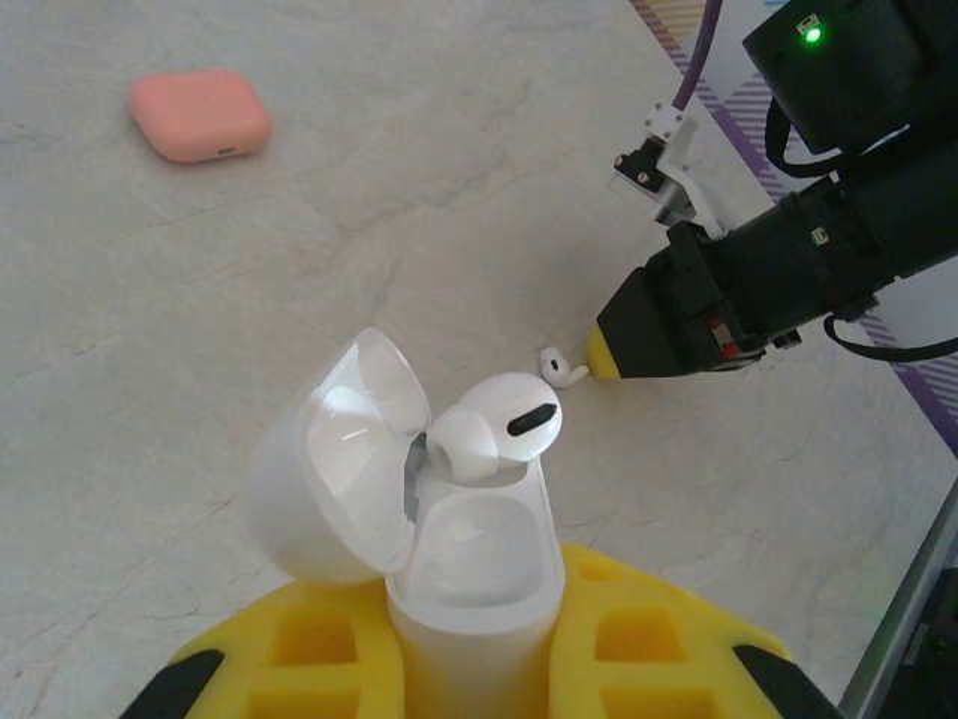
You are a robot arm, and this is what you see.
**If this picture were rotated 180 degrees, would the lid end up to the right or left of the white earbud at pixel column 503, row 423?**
Right.

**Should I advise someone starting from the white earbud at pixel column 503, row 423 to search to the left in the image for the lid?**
Yes.

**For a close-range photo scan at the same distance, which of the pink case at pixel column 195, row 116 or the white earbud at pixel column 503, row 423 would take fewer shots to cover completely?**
The white earbud.

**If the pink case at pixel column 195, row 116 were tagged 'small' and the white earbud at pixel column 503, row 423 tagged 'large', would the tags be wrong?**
Yes.

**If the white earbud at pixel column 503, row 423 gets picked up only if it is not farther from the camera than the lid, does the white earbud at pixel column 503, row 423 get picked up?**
No.

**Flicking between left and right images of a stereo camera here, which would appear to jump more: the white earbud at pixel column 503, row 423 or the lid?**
The lid.

